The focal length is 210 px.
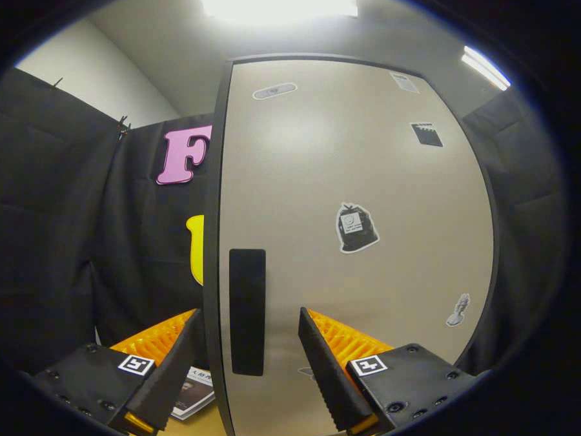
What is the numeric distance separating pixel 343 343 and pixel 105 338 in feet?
3.67

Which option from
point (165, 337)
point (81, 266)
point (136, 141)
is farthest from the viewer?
point (136, 141)

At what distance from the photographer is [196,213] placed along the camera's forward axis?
2.362 feet

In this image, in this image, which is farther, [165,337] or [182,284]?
[182,284]

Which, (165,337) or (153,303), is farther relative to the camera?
(153,303)

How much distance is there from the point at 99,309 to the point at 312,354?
101.2 cm

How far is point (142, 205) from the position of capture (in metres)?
0.67

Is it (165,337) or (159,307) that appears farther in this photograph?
(159,307)

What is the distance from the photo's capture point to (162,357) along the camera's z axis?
6.3 cm

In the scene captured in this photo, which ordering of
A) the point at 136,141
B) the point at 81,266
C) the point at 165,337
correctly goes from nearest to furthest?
the point at 165,337 < the point at 81,266 < the point at 136,141

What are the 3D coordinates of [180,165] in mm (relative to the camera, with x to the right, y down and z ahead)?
(-442, -255, 734)

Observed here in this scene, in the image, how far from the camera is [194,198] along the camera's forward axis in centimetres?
72.9

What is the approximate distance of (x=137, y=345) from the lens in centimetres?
6.5

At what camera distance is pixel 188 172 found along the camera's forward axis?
2.419ft

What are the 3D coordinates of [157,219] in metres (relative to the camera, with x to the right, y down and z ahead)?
(-0.503, 0.002, 0.671)

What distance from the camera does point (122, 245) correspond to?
2.011 ft

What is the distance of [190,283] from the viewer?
64.2 cm

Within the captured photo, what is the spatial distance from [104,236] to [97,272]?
0.632 feet

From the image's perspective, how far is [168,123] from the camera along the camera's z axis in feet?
2.50

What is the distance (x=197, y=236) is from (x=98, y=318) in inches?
27.76

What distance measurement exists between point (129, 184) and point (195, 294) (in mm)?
607

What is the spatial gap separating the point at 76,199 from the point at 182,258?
0.69 metres

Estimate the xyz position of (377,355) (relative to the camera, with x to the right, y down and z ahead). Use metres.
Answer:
(0.047, 0.073, 0.071)
